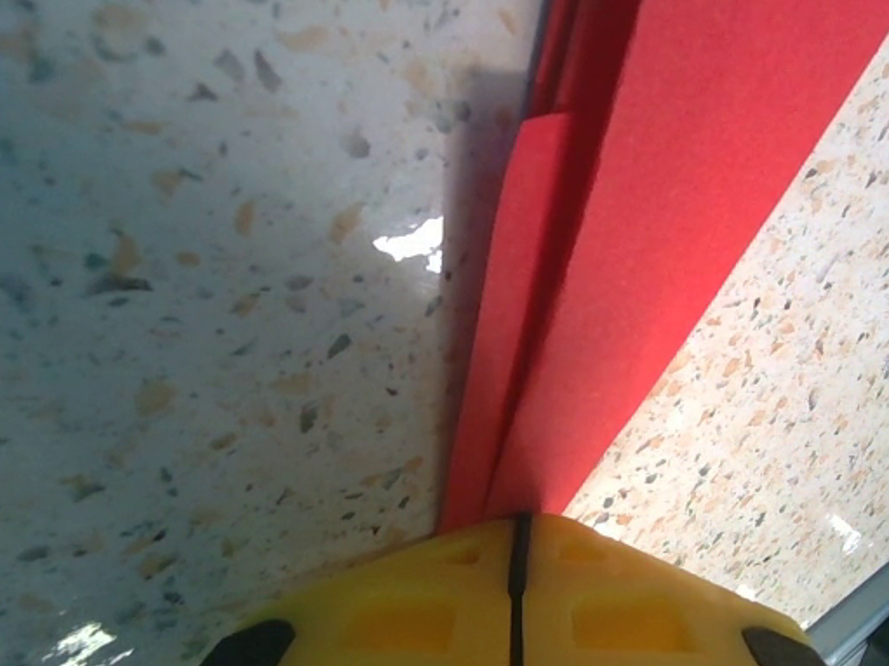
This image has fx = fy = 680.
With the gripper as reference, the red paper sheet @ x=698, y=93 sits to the right.
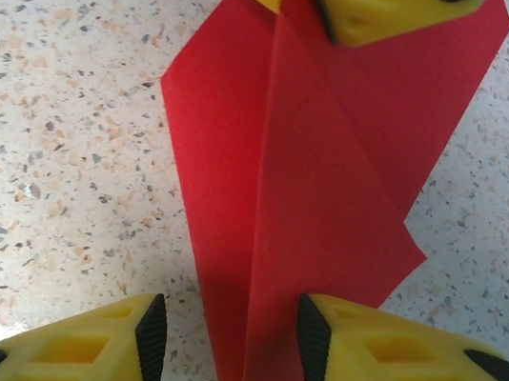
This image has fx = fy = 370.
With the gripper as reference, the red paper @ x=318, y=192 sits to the right.
